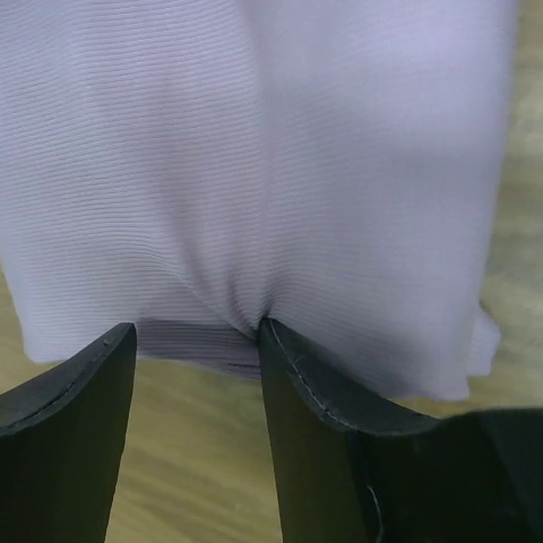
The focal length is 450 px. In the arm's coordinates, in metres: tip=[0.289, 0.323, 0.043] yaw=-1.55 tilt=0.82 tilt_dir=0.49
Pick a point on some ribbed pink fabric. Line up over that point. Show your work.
Ribbed pink fabric: at (208, 166)
Where the gripper would land: (206, 327)
Error right in the image: about 0.001 m
Error up in the image: about 0.054 m
Image right, in the arm's axes = (cos(yaw), sin(yaw)) = (cos(-1.55), sin(-1.55)) = (0.021, -1.000)
Image up, in the arm's axes = (-sin(yaw), cos(yaw)) = (1.000, 0.021)
Move = error right * image right + error up * image up = 0.001 * (0.021, -1.000) + 0.054 * (1.000, 0.021) = (0.054, 0.000) m
New position = tip + move = (0.289, 0.323) + (0.054, 0.000) = (0.343, 0.323) m
Distance to move = sqrt(0.054^2 + 0.000^2) = 0.054 m
Lined up before the move (within 0.02 m)? 0.054 >= 0.02, so no
